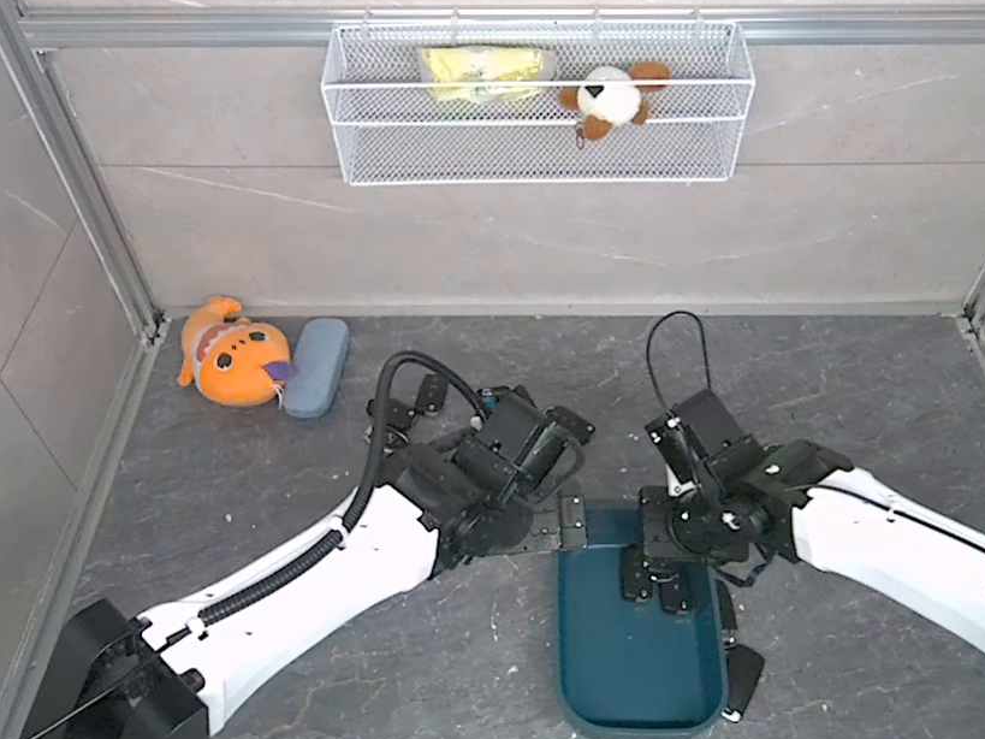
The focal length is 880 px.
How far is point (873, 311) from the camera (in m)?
1.248
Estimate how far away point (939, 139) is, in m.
1.059
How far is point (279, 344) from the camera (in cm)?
112.5
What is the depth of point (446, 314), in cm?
123.6
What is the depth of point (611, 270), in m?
1.224
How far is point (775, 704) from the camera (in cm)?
88.2
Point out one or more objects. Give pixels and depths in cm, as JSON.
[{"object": "brown white plush dog", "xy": [605, 99], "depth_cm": 87.2}, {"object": "orange plush toy", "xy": [231, 358], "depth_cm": 107.0}, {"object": "white wire basket", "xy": [597, 101], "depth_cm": 87.3}]
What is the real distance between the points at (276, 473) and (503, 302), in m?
0.404
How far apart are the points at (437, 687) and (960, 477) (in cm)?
67.3
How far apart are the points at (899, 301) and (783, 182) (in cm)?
29.9
